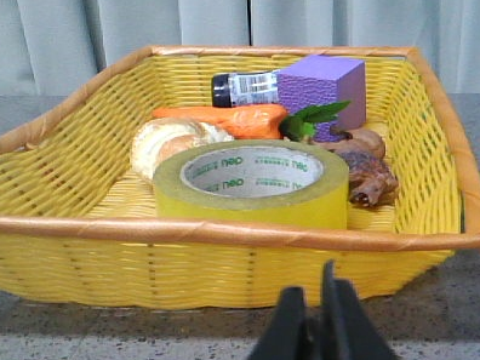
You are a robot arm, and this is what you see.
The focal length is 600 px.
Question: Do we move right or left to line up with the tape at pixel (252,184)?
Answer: Left.

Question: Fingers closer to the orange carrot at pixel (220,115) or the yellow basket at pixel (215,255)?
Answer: The yellow basket.

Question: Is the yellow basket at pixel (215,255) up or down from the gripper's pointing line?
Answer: Down.

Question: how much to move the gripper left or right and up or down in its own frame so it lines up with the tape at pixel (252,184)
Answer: Left 40 millimetres, down 75 millimetres.

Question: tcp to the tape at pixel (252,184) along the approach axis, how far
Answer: Approximately 258 millimetres.

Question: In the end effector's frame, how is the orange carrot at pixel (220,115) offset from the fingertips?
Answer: Left 81 millimetres, down 69 millimetres, forward 400 millimetres.

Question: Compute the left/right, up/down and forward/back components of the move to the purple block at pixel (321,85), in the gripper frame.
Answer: Right 7 millimetres, down 43 millimetres, forward 404 millimetres.

